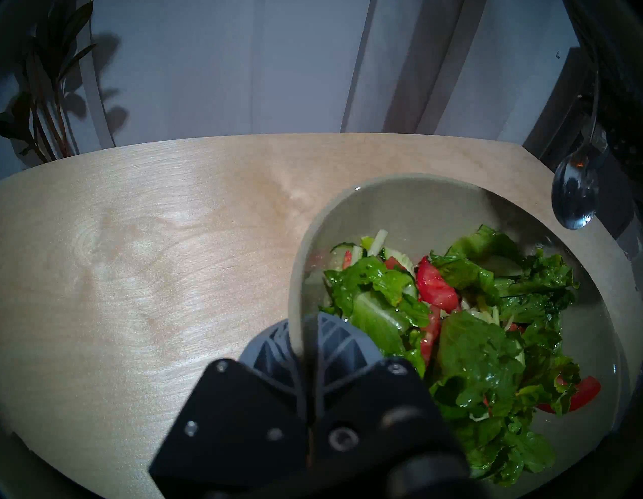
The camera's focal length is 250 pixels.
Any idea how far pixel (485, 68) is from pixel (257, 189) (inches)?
80.4
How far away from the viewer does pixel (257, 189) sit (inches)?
11.0
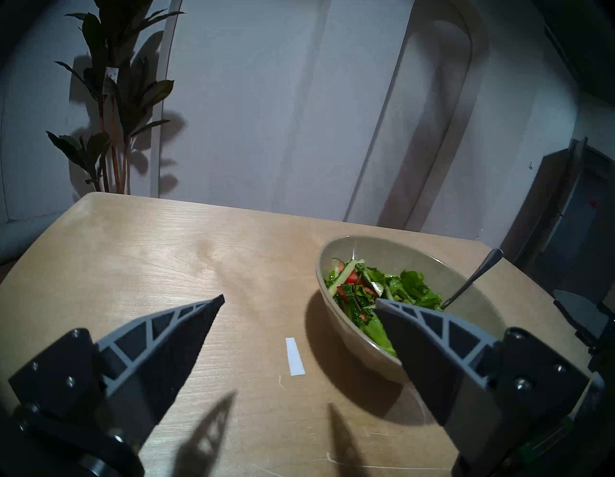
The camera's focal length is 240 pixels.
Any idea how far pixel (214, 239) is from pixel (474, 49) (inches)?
95.8
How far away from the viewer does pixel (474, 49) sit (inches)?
58.3
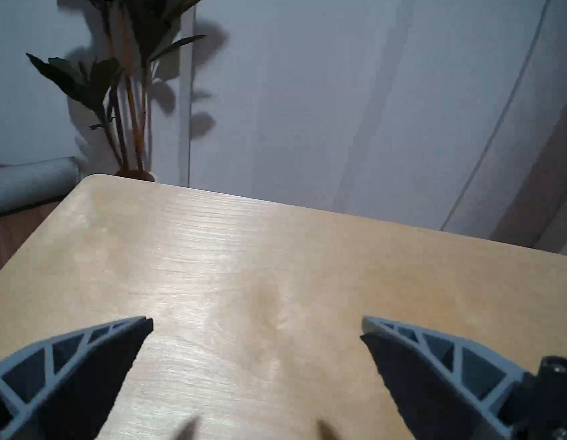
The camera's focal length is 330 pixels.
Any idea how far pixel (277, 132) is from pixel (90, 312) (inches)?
54.6
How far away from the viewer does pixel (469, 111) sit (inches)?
50.6
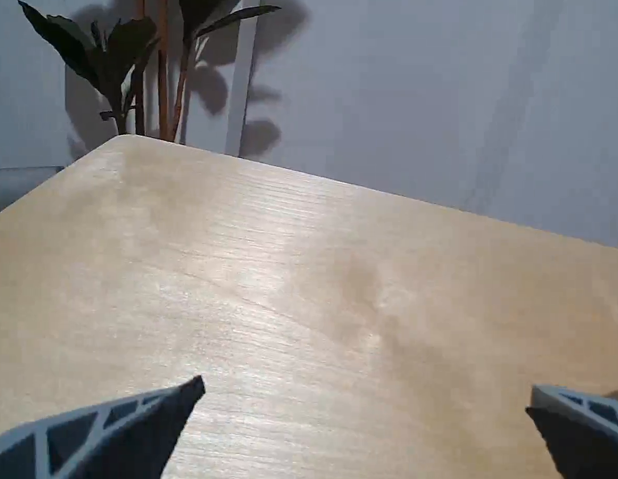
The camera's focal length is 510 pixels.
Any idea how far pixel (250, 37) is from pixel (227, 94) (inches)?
7.4
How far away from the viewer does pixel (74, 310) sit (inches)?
11.2
